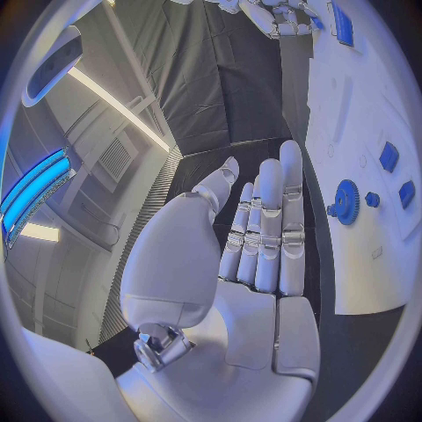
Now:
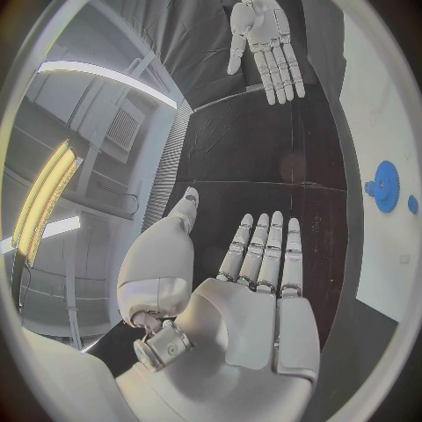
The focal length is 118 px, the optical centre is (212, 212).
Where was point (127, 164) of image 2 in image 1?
[114, 195]
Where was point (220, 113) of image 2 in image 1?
[206, 163]
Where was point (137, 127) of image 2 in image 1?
[129, 161]
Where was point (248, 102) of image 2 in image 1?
[232, 154]
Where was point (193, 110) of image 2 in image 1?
[183, 156]
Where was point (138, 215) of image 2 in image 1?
[117, 248]
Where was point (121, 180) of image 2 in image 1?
[105, 209]
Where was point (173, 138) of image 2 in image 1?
[161, 179]
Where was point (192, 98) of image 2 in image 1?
[183, 145]
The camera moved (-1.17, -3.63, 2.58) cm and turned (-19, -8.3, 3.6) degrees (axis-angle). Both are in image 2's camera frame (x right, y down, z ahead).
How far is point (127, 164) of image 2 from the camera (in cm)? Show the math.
Match in image 1: (114, 195)
Lens distortion: too large to triangulate
Estimated depth ≈ 135.0 cm
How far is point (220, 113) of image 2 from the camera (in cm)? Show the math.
Match in image 1: (206, 163)
Lens distortion: too large to triangulate
Estimated depth ≈ 96.6 cm
